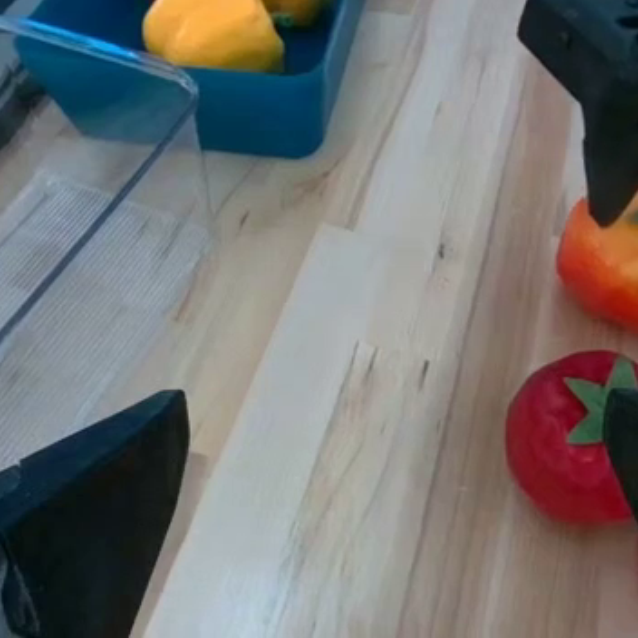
In the photo, the red tomato at pixel (582,441) is found to the right of the gripper.
Counting only the direction the gripper points, the red tomato at pixel (582,441) is ahead of the jaw tips by 9cm.
